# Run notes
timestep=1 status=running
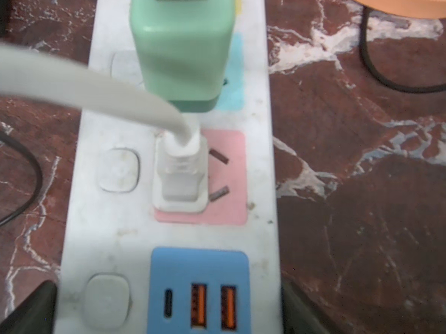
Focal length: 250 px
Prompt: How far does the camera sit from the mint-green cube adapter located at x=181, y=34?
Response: 5.8 cm.

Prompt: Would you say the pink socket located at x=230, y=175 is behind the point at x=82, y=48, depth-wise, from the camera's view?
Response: No.

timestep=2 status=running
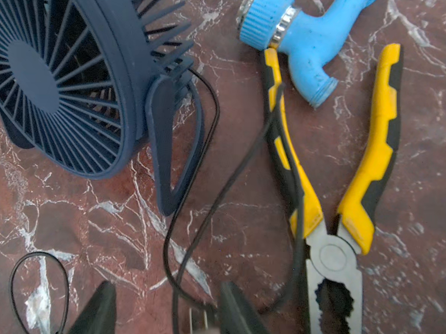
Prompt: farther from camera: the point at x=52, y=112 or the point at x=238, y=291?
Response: The point at x=52, y=112.

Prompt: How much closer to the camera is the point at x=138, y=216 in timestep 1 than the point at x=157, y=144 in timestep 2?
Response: 2.9 cm.

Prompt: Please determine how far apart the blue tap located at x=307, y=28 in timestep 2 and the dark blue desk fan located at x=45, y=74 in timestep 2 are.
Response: 16.5 cm.

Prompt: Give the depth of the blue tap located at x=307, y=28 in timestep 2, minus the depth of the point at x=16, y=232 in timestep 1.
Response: 7.4 cm.

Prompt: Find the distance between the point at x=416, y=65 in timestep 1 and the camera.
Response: 16.1 cm.

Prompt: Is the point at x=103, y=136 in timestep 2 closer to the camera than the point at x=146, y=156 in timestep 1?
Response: No.

